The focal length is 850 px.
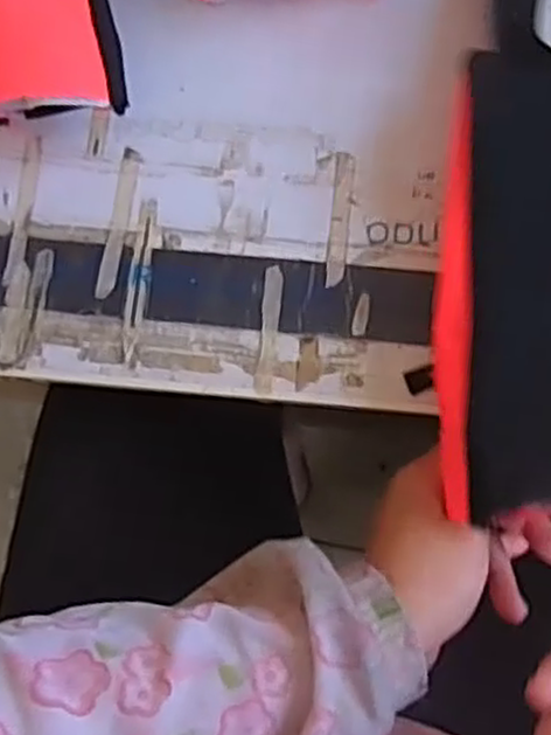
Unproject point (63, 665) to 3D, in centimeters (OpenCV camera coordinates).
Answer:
(-7.8, 11.1, 33.7)

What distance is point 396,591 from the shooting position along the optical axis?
371 millimetres

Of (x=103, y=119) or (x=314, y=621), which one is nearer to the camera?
(x=314, y=621)

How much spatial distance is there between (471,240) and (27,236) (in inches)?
9.35

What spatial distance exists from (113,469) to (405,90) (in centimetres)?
29.5

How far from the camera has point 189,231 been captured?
45.8 centimetres

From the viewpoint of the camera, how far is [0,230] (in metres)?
0.476

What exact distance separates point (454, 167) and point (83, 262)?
20.2 centimetres

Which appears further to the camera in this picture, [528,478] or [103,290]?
[103,290]

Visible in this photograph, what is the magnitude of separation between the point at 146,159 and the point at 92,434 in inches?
7.18

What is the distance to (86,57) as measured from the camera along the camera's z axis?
17.22 inches

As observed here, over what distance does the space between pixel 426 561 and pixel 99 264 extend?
23.0 cm

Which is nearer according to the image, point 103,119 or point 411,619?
point 411,619

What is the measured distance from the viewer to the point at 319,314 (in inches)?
17.31

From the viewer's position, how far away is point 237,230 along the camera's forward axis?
45.4cm

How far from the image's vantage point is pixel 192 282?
17.84 inches

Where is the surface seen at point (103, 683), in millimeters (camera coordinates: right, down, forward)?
(-63, 118, 337)

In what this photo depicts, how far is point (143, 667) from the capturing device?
1.129 ft

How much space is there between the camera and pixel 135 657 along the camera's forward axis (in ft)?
1.140

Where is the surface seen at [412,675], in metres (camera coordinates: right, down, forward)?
(0.060, 0.133, 0.370)
